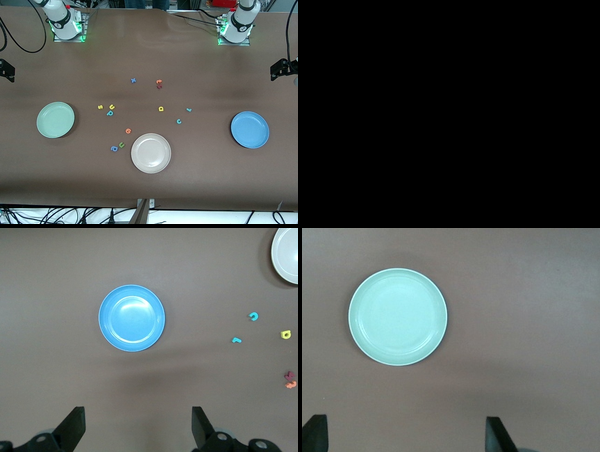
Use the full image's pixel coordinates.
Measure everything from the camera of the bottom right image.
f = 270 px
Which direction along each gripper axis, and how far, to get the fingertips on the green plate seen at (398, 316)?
Left 4.5 centimeters / up 2.9 centimeters / forward 40.7 centimeters
